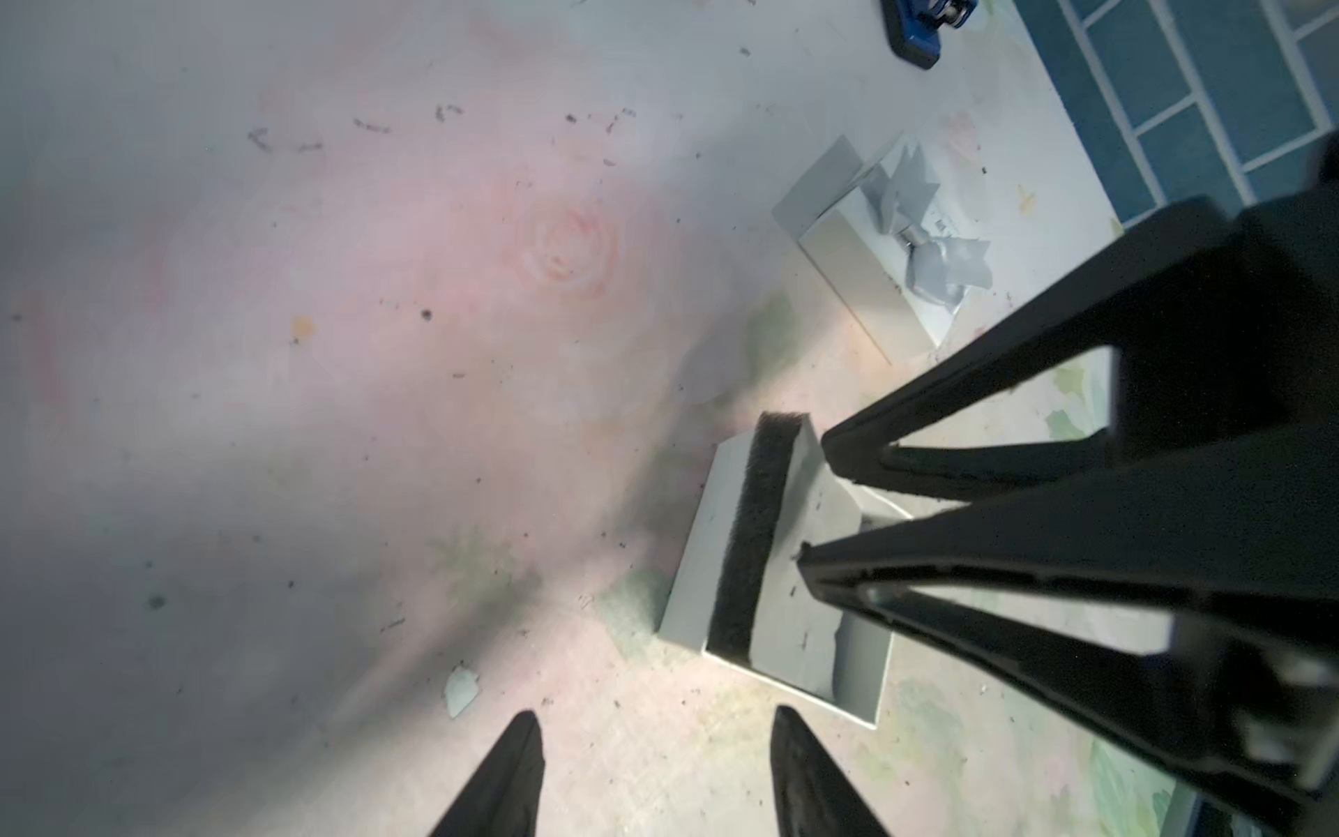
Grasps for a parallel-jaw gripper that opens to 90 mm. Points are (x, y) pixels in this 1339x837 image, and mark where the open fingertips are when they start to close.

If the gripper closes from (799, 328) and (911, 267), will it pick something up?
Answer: No

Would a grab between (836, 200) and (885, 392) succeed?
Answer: No

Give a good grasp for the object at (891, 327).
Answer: [[799, 218], [917, 365]]

